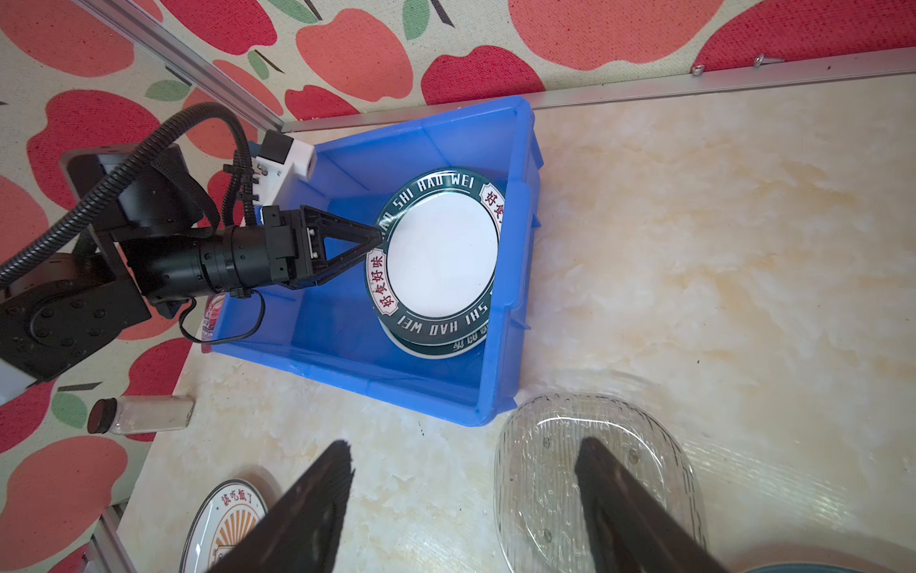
Q: with the blue plastic bin at (x=319, y=337) stationary, does the gripper need to move left to line up with it?
[A] No [B] Yes
A: B
Q: Hey, the place where the blue plastic bin at (x=319, y=337) is: how would the plate at (x=431, y=267) have to move to get there, in the camera's left/right, up/down and forward/back?
[A] left 6 in, down 3 in and forward 3 in [B] right 6 in, down 3 in and forward 3 in [C] right 6 in, up 3 in and forward 3 in [D] left 6 in, up 3 in and forward 3 in
A: A
